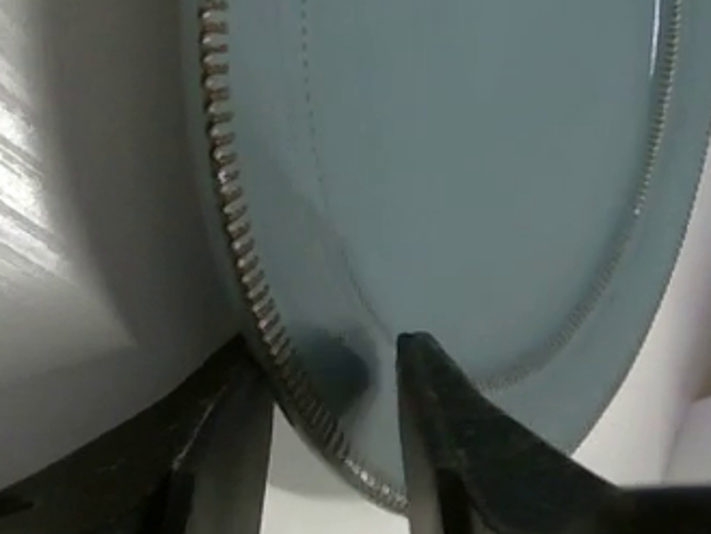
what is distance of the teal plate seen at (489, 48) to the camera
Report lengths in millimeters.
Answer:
183 millimetres
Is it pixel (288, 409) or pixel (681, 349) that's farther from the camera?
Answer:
Pixel (681, 349)
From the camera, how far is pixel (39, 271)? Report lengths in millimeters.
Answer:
118 millimetres
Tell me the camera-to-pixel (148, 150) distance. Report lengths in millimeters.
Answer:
129 millimetres
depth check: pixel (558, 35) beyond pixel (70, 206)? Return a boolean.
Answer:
True
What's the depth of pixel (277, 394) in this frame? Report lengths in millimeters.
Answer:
134 millimetres
